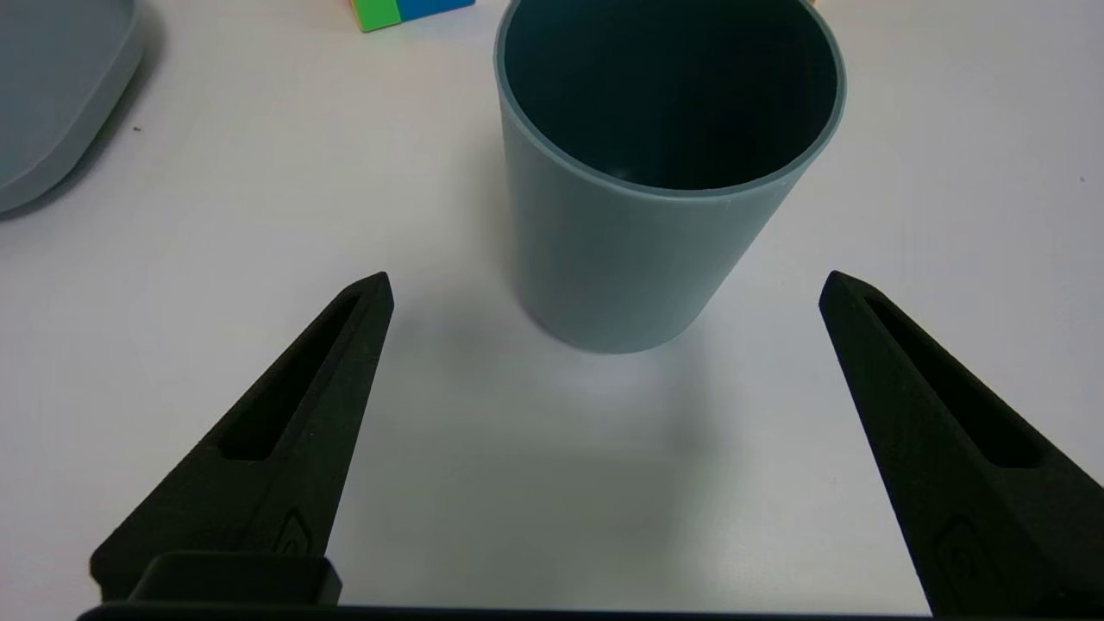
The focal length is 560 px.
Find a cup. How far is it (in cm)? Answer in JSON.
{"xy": [673, 96], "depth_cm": 16.4}
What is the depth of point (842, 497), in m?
0.181
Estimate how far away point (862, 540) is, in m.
0.176
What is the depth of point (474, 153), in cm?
23.1
